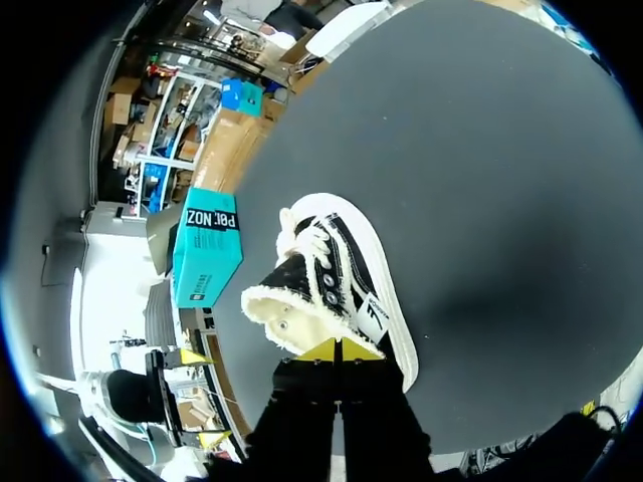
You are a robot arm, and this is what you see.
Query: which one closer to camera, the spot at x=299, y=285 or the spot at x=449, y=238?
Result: The nearer one is the spot at x=299, y=285.
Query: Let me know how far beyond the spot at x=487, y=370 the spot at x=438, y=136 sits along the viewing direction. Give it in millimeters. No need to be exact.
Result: Approximately 50 mm.
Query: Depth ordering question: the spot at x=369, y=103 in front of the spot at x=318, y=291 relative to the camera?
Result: no
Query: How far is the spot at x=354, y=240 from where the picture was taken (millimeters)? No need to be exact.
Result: It's roughly 215 mm from the lens.
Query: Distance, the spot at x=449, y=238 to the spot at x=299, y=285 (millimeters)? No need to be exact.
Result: Approximately 143 mm.
